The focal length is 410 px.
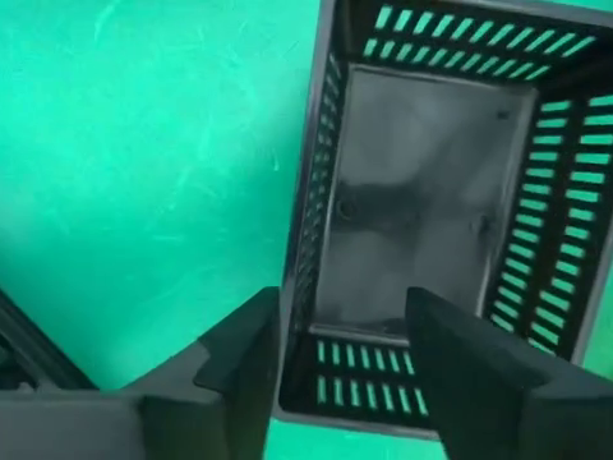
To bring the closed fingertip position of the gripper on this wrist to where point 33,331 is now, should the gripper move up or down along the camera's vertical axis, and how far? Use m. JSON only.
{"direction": "down", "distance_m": 0.029}

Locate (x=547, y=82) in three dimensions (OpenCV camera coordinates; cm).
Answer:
(9.8, -6.0, 16.8)

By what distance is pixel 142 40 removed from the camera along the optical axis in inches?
6.78

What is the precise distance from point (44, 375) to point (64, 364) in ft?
0.04

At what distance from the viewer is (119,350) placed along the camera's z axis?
203 mm

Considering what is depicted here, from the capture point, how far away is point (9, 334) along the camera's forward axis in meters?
0.19

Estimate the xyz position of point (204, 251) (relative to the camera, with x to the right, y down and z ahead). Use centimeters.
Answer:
(-4.7, 1.0, 19.3)

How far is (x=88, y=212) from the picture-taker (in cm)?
18.7

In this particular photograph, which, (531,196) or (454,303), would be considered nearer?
(531,196)

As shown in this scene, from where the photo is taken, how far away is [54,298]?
0.20 metres

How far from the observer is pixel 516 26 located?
12.7 cm

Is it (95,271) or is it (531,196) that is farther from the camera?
(95,271)

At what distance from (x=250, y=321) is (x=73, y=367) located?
0.548ft

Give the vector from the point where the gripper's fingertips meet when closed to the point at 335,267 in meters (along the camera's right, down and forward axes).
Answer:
(0.004, -0.002, 0.085)

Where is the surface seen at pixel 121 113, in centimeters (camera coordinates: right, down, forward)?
(-8.0, -5.1, 17.8)

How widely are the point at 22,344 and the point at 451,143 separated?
0.707 feet

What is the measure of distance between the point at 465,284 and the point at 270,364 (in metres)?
0.13

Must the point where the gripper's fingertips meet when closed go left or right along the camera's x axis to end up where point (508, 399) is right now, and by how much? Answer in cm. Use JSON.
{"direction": "right", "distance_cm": 2.0}

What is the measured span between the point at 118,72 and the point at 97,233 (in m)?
0.07

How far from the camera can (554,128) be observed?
162mm

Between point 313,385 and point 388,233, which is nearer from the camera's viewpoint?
point 313,385

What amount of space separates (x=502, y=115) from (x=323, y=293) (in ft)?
0.37

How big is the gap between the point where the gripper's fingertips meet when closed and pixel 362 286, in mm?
88

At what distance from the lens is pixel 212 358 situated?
0.07 meters

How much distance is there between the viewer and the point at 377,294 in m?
0.20
